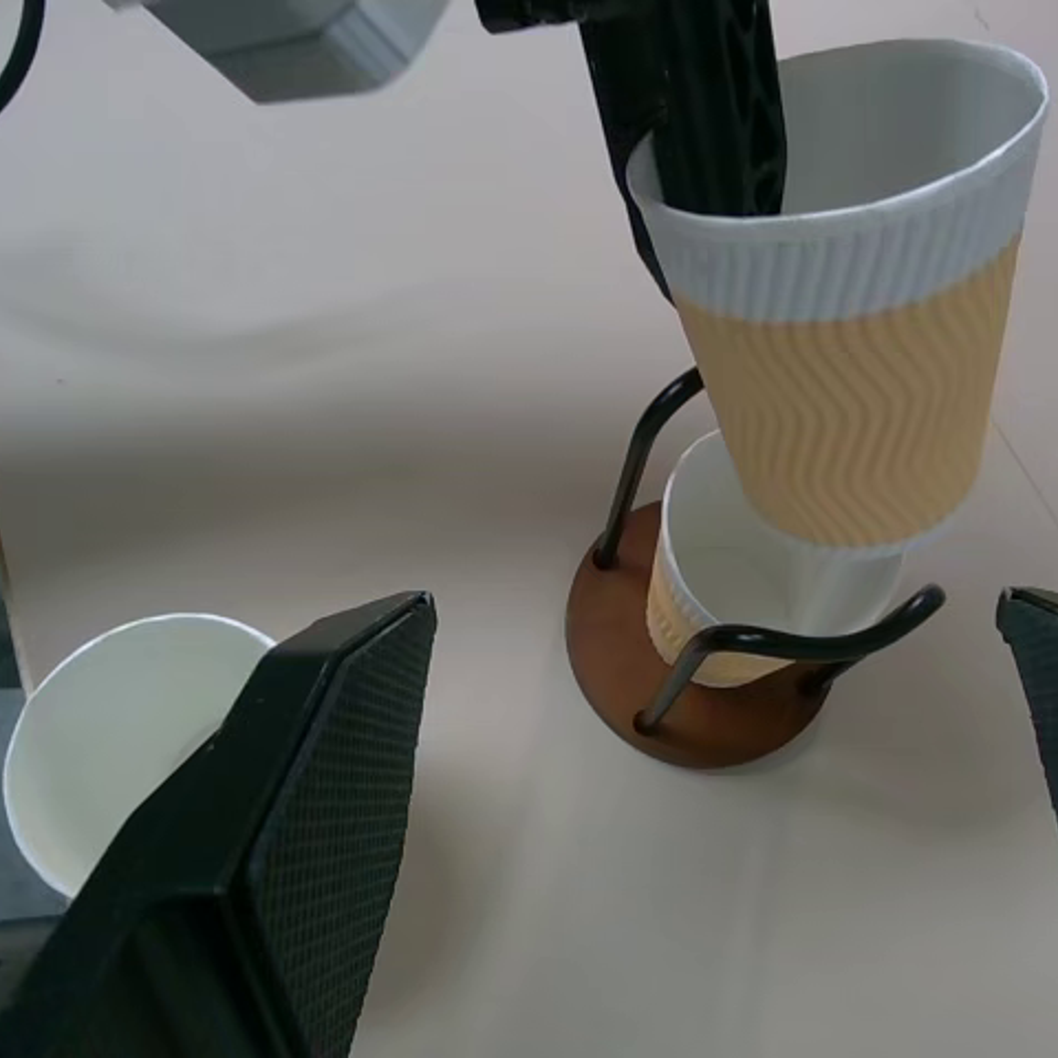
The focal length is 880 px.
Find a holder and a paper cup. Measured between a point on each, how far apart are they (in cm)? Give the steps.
Holder: pixel (688, 726), depth ≈ 31.8 cm
Paper cup: pixel (845, 318), depth ≈ 14.7 cm
Difference in the image plane ≈ 10.8 cm
Depth difference = 31.8 − 14.7 = 17.1 cm
Distance = √(difference in the image plane² + depth difference²) = √(10.8² + 17.1²) = 20.2 cm
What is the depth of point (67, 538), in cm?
32.1
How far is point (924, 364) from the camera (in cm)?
15.6
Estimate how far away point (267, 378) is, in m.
0.355
